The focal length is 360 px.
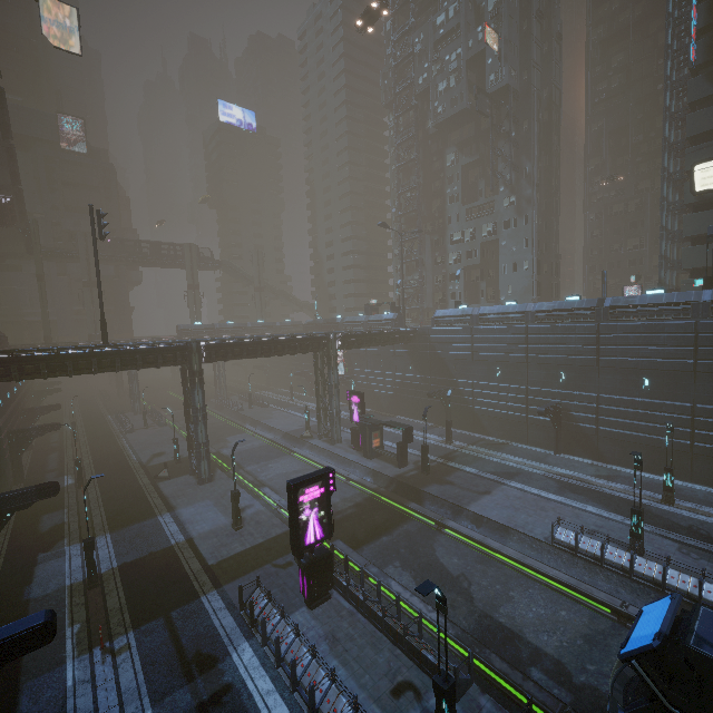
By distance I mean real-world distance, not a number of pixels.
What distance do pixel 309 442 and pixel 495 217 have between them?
131 ft

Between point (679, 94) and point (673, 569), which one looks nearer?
point (673, 569)

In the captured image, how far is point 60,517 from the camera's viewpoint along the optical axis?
83.6ft

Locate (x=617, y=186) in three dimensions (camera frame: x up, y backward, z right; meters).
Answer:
(28.42, -59.62, 43.69)

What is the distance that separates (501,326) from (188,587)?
33.1 meters

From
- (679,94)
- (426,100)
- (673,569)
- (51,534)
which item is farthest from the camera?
(426,100)

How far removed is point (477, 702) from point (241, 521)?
15881 mm

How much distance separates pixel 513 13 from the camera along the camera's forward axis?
44.8 meters

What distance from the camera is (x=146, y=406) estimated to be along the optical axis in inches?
2709

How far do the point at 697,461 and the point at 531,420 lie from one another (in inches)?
467

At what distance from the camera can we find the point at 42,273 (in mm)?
53062

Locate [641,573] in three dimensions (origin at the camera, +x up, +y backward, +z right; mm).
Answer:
(-10390, -17094, 13648)

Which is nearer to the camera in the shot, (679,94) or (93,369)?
(93,369)

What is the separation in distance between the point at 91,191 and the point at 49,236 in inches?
485

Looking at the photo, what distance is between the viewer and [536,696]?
486 inches

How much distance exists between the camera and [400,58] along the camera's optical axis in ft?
200

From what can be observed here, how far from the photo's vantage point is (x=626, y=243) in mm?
58156

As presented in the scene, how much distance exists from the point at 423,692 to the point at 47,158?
9533 cm

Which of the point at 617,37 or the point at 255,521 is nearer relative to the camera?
the point at 255,521

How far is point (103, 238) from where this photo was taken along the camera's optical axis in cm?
2698

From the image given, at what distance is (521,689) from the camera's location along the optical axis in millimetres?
12633

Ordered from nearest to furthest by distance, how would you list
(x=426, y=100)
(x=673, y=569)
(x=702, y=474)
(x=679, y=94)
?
(x=673, y=569) < (x=702, y=474) < (x=679, y=94) < (x=426, y=100)

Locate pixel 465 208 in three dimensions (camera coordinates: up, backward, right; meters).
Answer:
(22.45, -54.22, 16.52)
